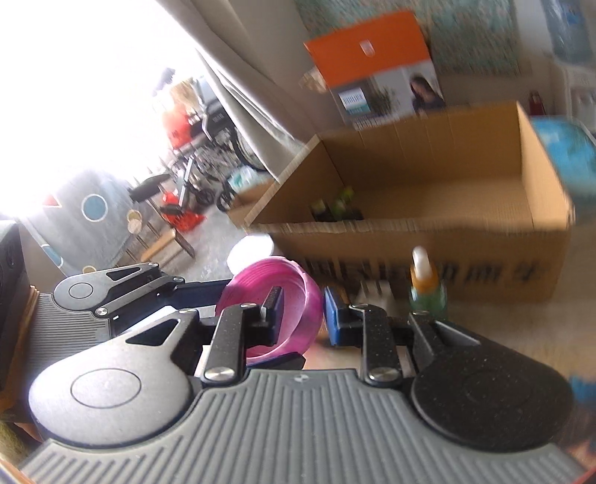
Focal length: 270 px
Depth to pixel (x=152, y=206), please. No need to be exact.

2196 mm

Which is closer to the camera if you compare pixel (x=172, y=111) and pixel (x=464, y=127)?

pixel (x=464, y=127)

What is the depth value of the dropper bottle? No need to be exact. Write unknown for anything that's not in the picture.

201 mm

